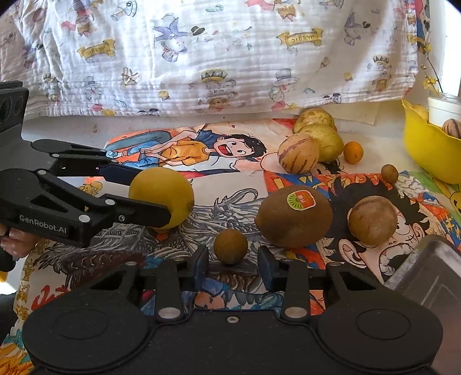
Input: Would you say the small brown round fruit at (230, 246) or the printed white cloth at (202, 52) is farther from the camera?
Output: printed white cloth
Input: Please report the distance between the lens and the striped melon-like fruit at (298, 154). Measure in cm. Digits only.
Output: 24.0
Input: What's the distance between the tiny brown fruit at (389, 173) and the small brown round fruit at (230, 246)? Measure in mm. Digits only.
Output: 253
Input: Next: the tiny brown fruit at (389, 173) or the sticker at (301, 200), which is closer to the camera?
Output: sticker
